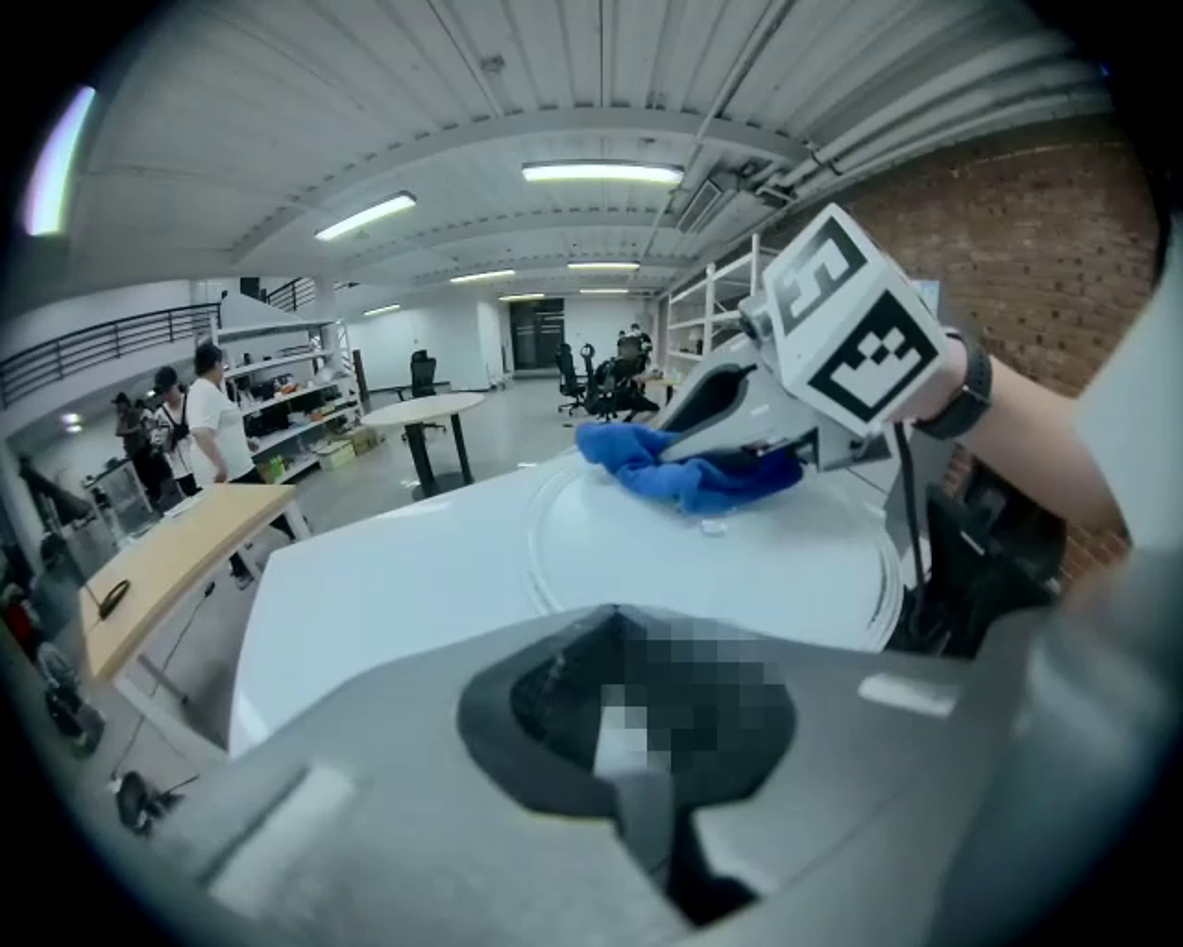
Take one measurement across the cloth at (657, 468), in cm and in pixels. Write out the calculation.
Actual size: about 15.4 cm
Edge pixels: (582, 454), (776, 490)
Size in the image = sqrt((776 - 582)^2 + (490 - 454)^2) = 197 px
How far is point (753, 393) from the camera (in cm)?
15.9
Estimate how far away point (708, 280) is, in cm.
236.8
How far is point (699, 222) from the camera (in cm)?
231.6
